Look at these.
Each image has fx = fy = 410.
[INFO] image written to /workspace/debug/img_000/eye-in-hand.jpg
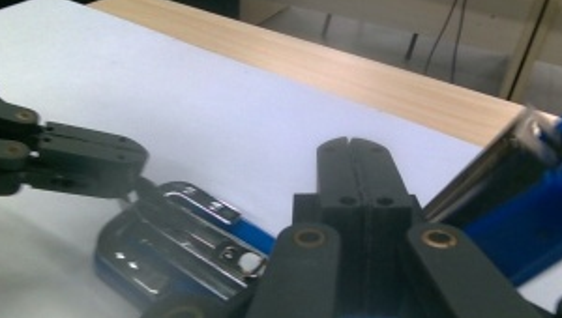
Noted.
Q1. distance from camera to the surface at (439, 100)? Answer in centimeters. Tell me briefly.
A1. The scene depth at the surface at (439, 100) is 32.5 centimeters.

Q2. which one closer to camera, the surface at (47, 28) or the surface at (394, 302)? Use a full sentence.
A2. When the surface at (47, 28) and the surface at (394, 302) are compared by distance to the camera, the closer is the surface at (394, 302).

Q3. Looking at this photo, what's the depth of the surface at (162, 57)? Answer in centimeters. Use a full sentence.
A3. The distance from the camera to the surface at (162, 57) comes out to 34.3 centimeters.

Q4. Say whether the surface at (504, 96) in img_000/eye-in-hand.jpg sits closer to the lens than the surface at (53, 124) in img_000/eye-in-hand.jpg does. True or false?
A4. false

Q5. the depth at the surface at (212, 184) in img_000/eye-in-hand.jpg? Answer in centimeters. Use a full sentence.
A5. The surface at (212, 184) in img_000/eye-in-hand.jpg appears at a camera distance of 23.1 centimeters.

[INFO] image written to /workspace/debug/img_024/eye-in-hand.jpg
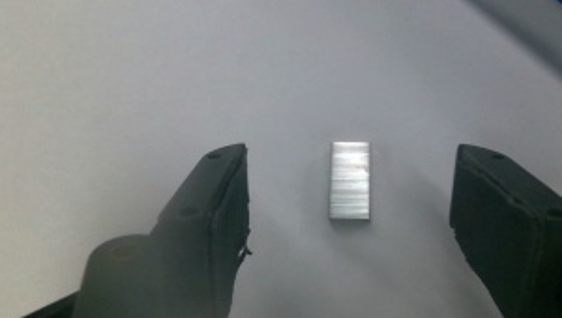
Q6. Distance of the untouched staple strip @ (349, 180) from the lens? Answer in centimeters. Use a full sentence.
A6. In this image, the depth of the untouched staple strip @ (349, 180) is roughly 12.4 centimeters.

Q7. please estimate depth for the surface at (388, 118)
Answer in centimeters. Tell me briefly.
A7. The surface at (388, 118) sits 13.3 centimeters from the camera.

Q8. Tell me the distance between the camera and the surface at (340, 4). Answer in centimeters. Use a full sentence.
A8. The range from the camera to the surface at (340, 4) is 15.0 centimeters.

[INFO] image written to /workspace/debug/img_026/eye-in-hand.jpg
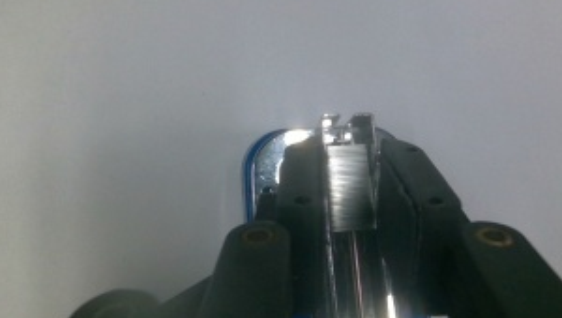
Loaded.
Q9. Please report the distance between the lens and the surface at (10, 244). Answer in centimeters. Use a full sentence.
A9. Looking through the camera, the surface at (10, 244) is about 13.6 centimeters away.

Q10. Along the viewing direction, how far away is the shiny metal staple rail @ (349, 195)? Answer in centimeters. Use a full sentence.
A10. From where the picture was taken, the shiny metal staple rail @ (349, 195) is about 9.1 centimeters away.

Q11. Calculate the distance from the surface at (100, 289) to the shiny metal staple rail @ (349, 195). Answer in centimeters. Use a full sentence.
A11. Measured in 3D, the distance from the surface at (100, 289) to the shiny metal staple rail @ (349, 195) is 9.0 centimeters.

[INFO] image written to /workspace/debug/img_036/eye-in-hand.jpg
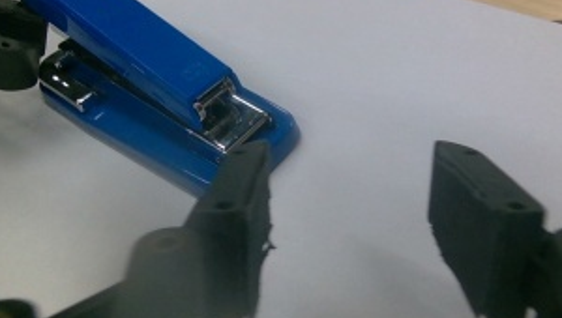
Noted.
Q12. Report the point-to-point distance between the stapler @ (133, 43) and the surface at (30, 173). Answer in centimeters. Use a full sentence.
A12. The actual distance between the stapler @ (133, 43) and the surface at (30, 173) is close to 7.6 centimeters.

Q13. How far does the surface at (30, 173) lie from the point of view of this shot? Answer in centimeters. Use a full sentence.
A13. The range from the camera to the surface at (30, 173) is 18.2 centimeters.

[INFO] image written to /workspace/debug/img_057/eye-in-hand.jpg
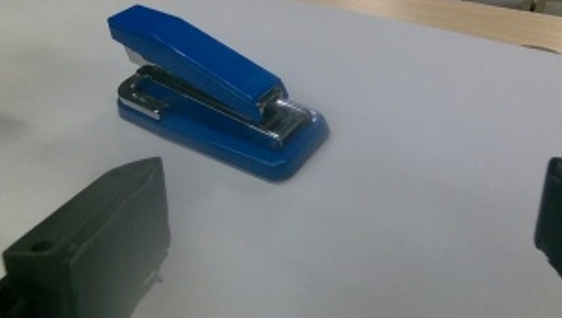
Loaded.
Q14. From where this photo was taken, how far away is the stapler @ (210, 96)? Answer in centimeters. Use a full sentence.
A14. The image puts the stapler @ (210, 96) at a depth of 22.4 centimeters.

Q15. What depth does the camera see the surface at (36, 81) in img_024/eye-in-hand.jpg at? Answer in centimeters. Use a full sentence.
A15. The surface at (36, 81) in img_024/eye-in-hand.jpg is at a depth of 17.0 centimeters.

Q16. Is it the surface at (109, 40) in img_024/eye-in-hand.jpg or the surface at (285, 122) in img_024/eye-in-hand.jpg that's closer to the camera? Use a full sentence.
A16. Out of the surface at (109, 40) in img_024/eye-in-hand.jpg and the surface at (285, 122) in img_024/eye-in-hand.jpg, closest to the camera is the surface at (285, 122) in img_024/eye-in-hand.jpg.

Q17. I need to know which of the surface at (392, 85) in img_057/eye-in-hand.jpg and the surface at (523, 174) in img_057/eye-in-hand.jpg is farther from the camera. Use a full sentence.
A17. Of the two, the surface at (392, 85) in img_057/eye-in-hand.jpg and the surface at (523, 174) in img_057/eye-in-hand.jpg, the farther is the surface at (392, 85) in img_057/eye-in-hand.jpg.

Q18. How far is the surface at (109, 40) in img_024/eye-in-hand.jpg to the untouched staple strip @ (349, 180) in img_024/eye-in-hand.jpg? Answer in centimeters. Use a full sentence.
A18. The Euclidean distance from the surface at (109, 40) in img_024/eye-in-hand.jpg to the untouched staple strip @ (349, 180) in img_024/eye-in-hand.jpg measures 11.4 centimeters.

